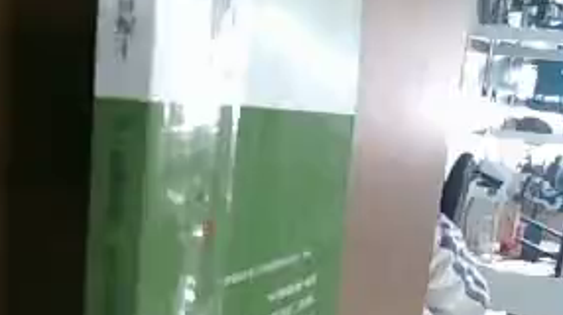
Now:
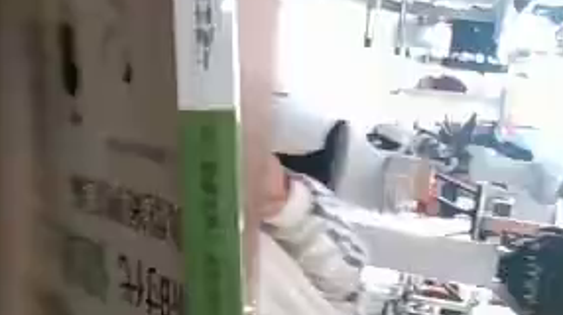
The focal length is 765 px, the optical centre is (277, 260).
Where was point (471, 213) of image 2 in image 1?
[556, 257]
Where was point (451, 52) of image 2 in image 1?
[536, 93]
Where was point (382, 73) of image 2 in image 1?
[466, 113]
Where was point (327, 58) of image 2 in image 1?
hidden
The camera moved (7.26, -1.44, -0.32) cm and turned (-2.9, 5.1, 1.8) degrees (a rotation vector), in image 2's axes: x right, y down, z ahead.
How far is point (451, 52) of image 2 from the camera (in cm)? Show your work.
In image 1: (536, 93)
Lens distortion: small
With the camera's turn undone = (536, 93) rotated by (2.9, -5.1, -1.8) degrees = (459, 50)
Parallax in x = 459 - 451 = 8 px, too small to triangulate
Depth by eye: about 532.5 cm
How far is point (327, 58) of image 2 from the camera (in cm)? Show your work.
In image 1: hidden, so can't triangulate
Depth by eye: about 374.2 cm
